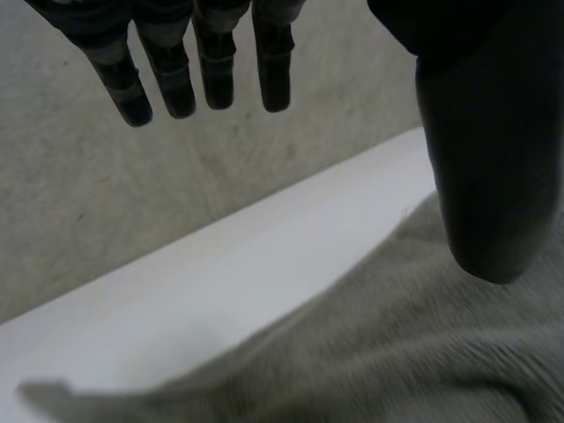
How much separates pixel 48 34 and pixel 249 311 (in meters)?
0.485

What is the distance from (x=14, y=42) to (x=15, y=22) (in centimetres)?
2.7

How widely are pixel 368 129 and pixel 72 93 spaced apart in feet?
2.135

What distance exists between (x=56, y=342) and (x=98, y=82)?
377 mm

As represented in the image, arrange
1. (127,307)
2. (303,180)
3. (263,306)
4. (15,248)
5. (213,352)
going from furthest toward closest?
1. (303,180)
2. (15,248)
3. (127,307)
4. (263,306)
5. (213,352)

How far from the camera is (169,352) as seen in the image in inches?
12.56

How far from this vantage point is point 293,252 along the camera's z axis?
17.62 inches

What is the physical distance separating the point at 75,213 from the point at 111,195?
2.32 inches

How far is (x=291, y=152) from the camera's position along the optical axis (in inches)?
29.58

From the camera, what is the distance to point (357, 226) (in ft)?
1.541

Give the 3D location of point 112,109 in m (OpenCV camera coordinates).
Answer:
(-0.270, -0.166, 0.544)

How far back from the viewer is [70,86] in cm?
50.9

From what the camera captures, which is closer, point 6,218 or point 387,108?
point 6,218

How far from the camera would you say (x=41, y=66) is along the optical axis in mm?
487

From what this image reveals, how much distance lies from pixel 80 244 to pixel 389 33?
86.4 centimetres

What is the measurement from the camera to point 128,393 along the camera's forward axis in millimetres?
283

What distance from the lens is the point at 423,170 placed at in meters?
0.615

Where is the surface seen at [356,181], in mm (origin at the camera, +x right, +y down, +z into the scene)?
(139, -61, 653)

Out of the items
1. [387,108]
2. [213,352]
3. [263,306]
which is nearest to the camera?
[213,352]

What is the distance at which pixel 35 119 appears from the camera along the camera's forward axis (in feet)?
1.606

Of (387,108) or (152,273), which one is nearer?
(152,273)

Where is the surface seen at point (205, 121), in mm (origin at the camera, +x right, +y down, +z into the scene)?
(-142, -172, 635)
